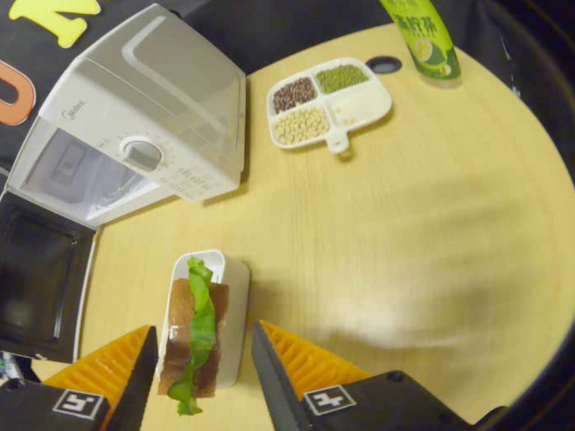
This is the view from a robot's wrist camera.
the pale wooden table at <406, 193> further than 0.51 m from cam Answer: No.
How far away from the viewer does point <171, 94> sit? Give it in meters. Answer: 0.232 m.
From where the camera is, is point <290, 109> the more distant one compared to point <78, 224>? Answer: No.
